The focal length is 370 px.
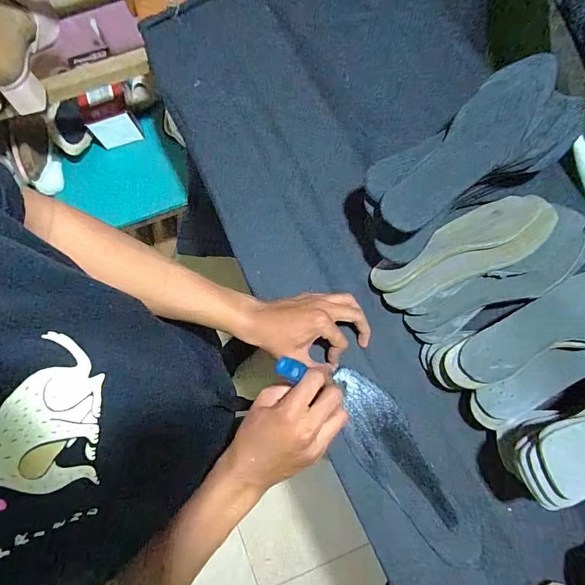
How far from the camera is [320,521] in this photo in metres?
1.659

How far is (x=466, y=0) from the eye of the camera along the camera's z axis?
0.648 m

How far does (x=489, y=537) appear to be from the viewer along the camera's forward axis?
1.415ft

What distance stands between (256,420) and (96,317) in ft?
0.576

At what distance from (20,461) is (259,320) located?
0.270m

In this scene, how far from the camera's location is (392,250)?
1.495 ft

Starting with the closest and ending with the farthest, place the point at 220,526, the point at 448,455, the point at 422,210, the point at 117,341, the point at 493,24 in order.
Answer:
the point at 117,341, the point at 220,526, the point at 422,210, the point at 448,455, the point at 493,24

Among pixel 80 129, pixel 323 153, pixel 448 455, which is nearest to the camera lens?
pixel 448 455

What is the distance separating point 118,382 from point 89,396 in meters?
0.047

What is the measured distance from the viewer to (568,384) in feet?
1.398

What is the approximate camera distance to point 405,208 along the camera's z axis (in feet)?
1.337

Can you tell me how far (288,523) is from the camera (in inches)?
50.83

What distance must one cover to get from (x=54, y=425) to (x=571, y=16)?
811 millimetres

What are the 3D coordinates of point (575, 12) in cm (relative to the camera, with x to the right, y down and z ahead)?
(41.4, -41.0, 54.7)

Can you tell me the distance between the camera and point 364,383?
475 millimetres

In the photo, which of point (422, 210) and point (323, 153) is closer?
point (422, 210)

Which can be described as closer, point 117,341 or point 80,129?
point 117,341

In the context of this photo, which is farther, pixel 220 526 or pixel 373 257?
pixel 373 257

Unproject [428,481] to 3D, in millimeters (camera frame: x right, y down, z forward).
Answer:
(164, 228, 451)

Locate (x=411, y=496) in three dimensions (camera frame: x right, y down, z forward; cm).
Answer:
(14.4, 24.6, 45.1)

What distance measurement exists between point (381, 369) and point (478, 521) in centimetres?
20.1

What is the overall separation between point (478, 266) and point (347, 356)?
200 mm

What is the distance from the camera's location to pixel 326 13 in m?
0.616
